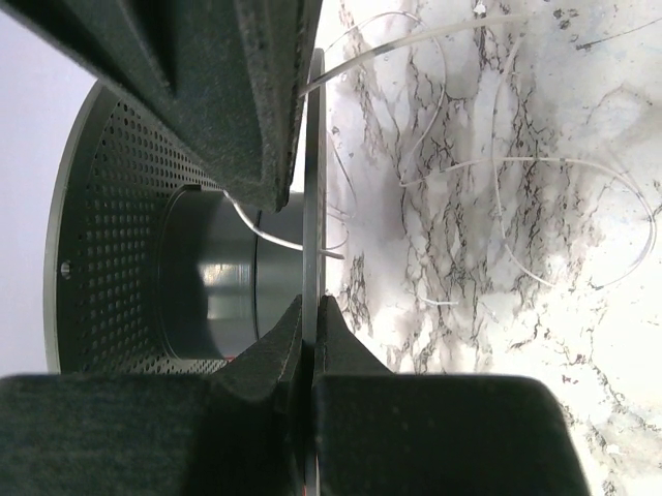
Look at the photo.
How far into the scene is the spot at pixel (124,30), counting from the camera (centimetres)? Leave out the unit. 7.0
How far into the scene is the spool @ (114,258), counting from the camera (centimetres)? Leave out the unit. 12.1
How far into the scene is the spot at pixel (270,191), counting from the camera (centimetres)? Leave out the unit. 9.7
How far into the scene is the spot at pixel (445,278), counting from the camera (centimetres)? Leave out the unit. 29.5
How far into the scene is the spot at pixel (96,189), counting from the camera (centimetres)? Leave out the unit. 11.4
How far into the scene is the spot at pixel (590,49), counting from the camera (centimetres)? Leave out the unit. 21.2
